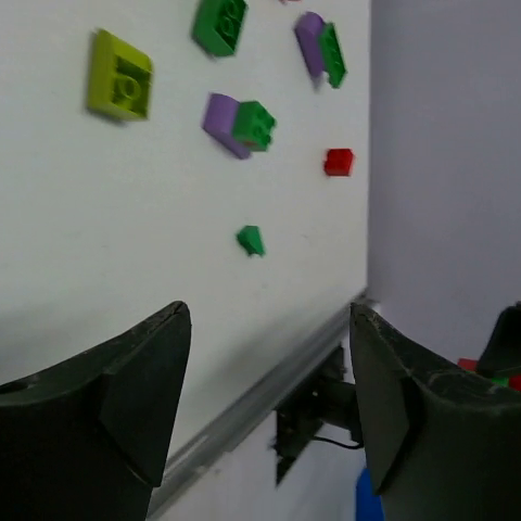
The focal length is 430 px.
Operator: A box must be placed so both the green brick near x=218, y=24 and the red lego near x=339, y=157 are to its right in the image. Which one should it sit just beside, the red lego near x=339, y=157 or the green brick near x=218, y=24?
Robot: the green brick
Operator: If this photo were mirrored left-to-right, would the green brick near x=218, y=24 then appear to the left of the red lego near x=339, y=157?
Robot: no
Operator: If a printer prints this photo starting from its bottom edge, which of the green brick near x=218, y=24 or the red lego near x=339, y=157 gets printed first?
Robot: the red lego
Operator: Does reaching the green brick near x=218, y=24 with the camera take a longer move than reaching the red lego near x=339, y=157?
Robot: no
